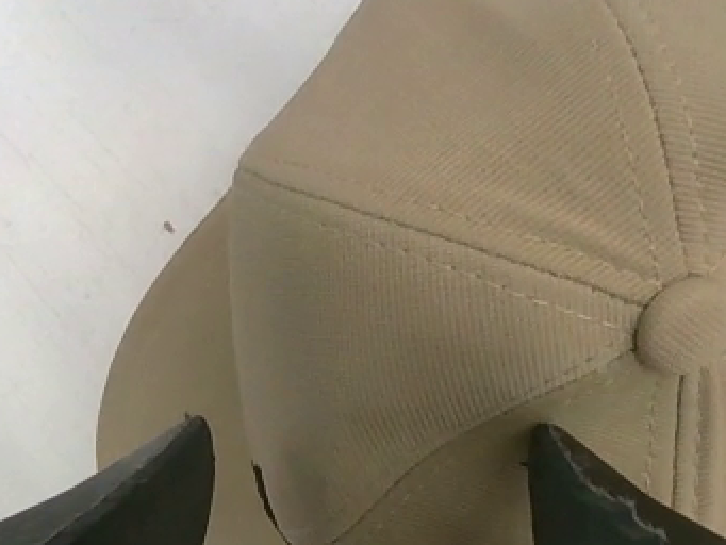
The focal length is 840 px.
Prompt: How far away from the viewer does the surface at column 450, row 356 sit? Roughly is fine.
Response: Roughly 0.14 metres

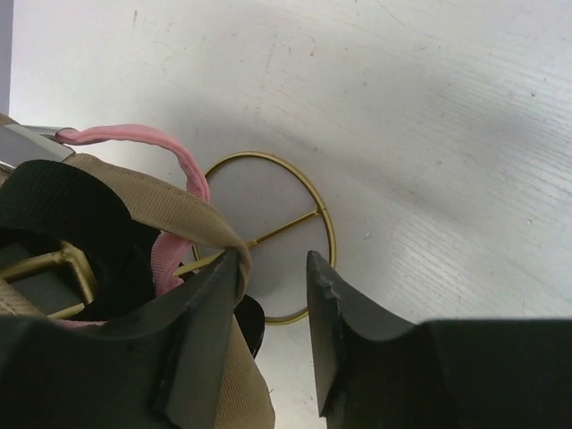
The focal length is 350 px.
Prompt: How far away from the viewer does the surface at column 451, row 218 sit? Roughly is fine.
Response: Roughly 0.21 metres

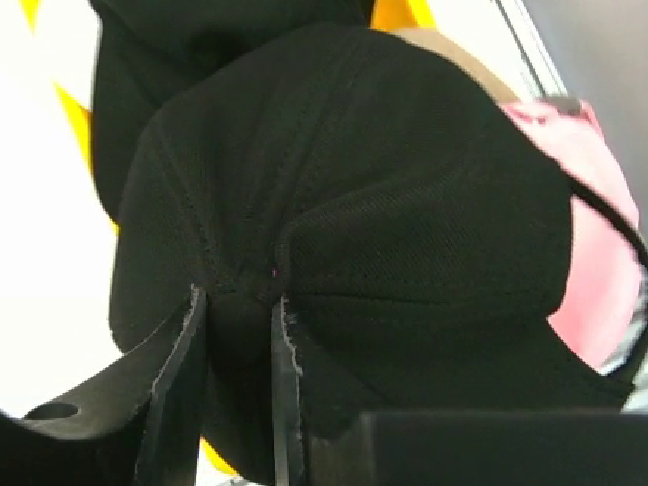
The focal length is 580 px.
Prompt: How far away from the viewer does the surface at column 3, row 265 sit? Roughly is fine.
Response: Roughly 0.43 metres

